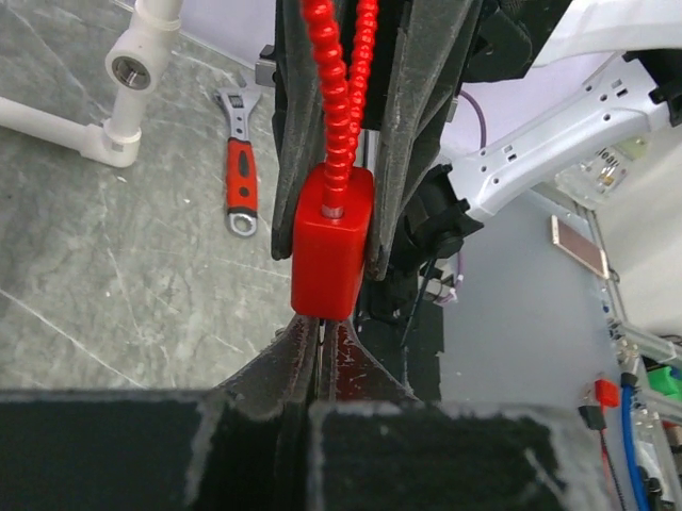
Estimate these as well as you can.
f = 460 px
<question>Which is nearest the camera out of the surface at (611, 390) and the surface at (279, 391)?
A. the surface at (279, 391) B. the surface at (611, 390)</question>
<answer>A. the surface at (279, 391)</answer>
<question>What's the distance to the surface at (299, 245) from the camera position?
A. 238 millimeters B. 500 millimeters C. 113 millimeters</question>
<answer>C. 113 millimeters</answer>
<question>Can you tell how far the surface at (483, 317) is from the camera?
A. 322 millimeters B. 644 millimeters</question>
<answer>B. 644 millimeters</answer>
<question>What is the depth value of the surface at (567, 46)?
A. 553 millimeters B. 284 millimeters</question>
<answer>B. 284 millimeters</answer>
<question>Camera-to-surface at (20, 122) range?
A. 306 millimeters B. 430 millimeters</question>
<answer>B. 430 millimeters</answer>
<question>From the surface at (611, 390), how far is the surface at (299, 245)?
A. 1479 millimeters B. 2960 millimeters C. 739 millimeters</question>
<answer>C. 739 millimeters</answer>
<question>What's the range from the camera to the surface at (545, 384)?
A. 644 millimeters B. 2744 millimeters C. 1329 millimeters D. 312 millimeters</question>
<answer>A. 644 millimeters</answer>
